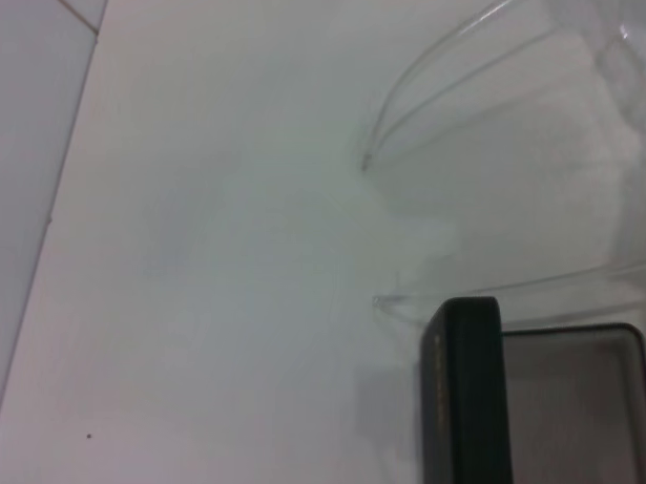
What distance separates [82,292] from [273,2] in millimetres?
205

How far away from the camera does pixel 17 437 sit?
0.339 m

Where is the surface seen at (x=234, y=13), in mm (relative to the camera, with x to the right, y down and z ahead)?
(-55, -142, 397)

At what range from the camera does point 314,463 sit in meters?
0.271

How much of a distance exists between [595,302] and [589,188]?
0.050 m

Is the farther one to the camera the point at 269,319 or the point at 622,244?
the point at 269,319

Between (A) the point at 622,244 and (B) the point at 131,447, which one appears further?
(B) the point at 131,447

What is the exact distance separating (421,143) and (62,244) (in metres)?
0.218

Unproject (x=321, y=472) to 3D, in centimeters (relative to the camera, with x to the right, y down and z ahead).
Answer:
(0.0, 9.6, 26.8)

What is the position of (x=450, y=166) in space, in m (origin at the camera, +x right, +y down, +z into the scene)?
(0.060, -0.036, 0.301)

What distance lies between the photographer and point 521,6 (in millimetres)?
321

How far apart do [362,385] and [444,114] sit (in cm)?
13.6

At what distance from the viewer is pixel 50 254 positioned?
0.378 meters

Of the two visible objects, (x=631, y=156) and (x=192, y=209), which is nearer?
(x=631, y=156)

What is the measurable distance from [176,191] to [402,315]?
15.5 centimetres

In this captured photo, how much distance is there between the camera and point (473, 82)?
31.5cm

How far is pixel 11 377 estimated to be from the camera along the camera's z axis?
1.168 ft

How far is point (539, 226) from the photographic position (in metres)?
0.273

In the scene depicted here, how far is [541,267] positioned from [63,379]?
0.814 ft

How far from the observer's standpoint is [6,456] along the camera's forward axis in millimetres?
337

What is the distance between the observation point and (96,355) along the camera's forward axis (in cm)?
34.0
